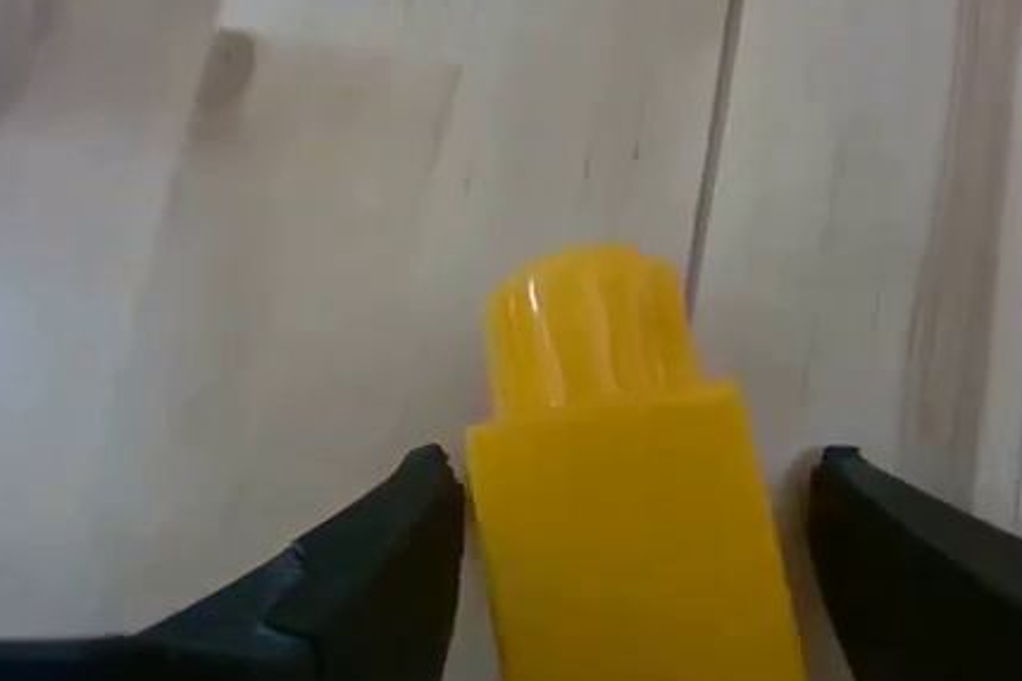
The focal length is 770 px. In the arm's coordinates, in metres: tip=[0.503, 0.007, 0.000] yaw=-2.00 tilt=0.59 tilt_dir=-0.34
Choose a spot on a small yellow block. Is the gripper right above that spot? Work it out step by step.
Small yellow block: at (620, 536)
Spot straight below the gripper: (640, 482)
Gap right in the image ≈ -0.002 m
Gap up in the image ≈ -0.008 m
Image right, in the arm's axes = (cos(yaw), sin(yaw)) = (cos(-2.00), sin(-2.00)) = (-0.416, -0.909)
Image up, in the arm's axes = (-sin(yaw), cos(yaw)) = (0.909, -0.416)
Move = gap right × image right + gap up × image up = -0.002 × (-0.416, -0.909) + (-0.008) × (0.909, -0.416) = (-0.006, 0.005) m
Goal = tip + move = (0.503, 0.007) + (-0.006, 0.005) = (0.497, 0.012) m
Length of the move = √((-0.006)² + 0.005²) = 0.008 m
Lined up (within 0.02 m)? 0.008 < 0.02, so yes
